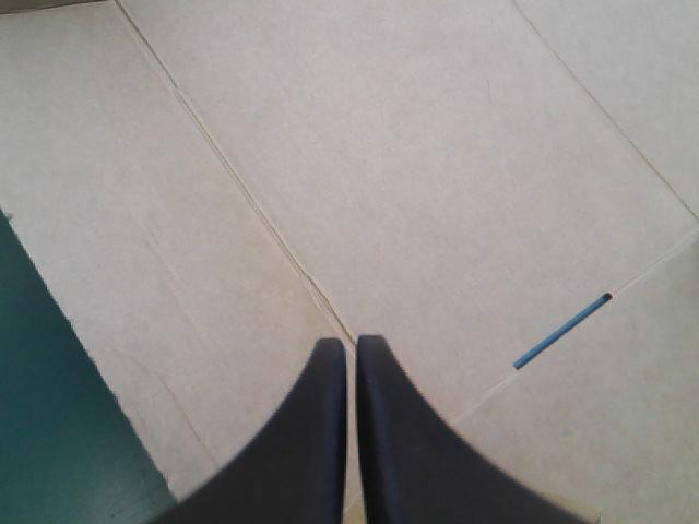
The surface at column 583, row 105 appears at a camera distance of 29cm.
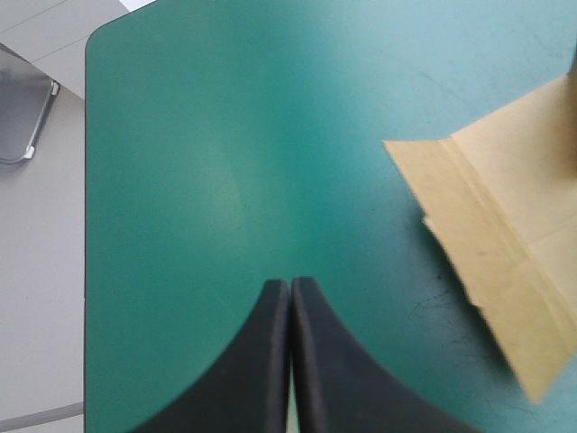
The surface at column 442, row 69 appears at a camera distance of 42cm.
